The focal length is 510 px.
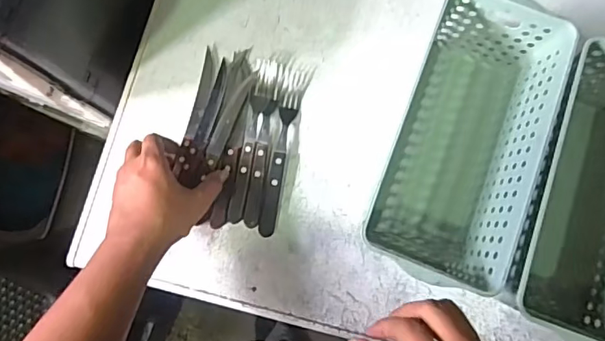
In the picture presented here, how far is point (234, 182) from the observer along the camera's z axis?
0.565m

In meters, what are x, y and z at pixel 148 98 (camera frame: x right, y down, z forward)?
(-0.184, -0.086, 0.593)

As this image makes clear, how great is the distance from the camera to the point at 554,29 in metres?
0.508

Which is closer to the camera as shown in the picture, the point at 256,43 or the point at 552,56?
the point at 552,56

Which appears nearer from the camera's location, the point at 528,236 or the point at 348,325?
the point at 528,236

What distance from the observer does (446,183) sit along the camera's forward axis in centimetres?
58.6

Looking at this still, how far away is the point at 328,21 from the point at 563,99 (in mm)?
275

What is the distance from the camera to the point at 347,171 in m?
0.589

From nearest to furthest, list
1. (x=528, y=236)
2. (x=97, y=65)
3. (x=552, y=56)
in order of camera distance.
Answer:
(x=528, y=236), (x=552, y=56), (x=97, y=65)

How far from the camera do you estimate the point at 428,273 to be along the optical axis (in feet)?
1.471

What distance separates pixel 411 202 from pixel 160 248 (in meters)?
0.279

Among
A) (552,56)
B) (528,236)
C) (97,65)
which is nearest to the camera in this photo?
(528,236)

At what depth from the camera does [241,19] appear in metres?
0.610

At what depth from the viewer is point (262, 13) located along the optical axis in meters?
0.613

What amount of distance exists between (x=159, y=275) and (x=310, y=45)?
0.319 m

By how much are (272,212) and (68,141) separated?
1109mm

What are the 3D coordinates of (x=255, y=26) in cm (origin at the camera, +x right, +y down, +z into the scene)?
(-5.8, -17.7, 61.1)

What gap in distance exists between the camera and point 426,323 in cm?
40.8

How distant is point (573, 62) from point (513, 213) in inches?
6.13

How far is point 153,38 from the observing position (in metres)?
0.602

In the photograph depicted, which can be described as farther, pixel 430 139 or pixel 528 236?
pixel 430 139

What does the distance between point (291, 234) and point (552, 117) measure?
28.9cm

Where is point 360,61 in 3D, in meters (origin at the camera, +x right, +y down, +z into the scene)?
(0.069, -0.131, 0.605)
